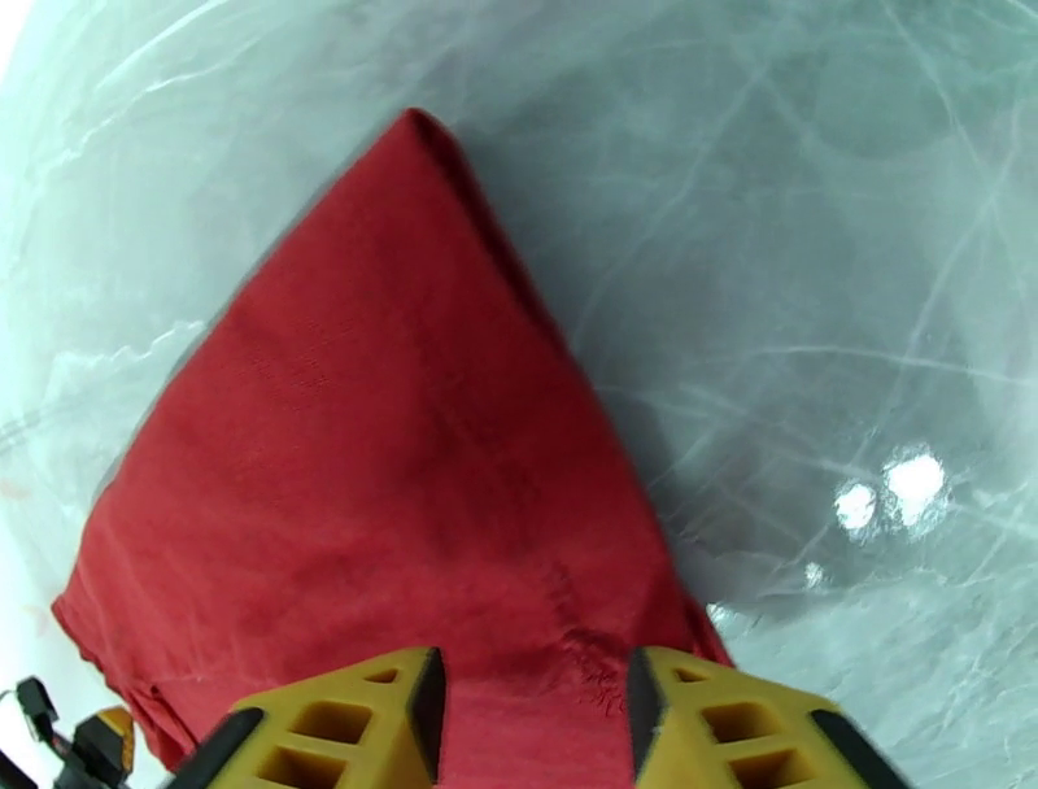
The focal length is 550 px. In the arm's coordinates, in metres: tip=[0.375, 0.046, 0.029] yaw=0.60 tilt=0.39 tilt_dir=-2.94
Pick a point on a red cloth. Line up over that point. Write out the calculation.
Red cloth: pixel (389, 493)
Going straight down, the gripper lands at: (571, 623)
Error right in the picture ≈ -0.039 m
Error up in the picture ≈ 0.023 m
Picture right, in the arm's axes = (cos(yaw), sin(yaw)) = (cos(0.60), sin(0.60)) = (0.825, 0.565)
Picture up, in the arm's axes = (-sin(yaw), cos(yaw)) = (-0.565, 0.825)
Move = error right * picture right + error up * picture up = -0.039 * (0.825, 0.565) + 0.023 * (-0.565, 0.825) = (-0.045, -0.003) m
New position = tip + move = (0.375, 0.046) + (-0.045, -0.003) = (0.330, 0.043) m
Distance to move = sqrt((-0.045)^2 + (-0.003)^2) = 0.045 m
Lined up before the move (within 0.02 m)? 0.045 >= 0.02, so no
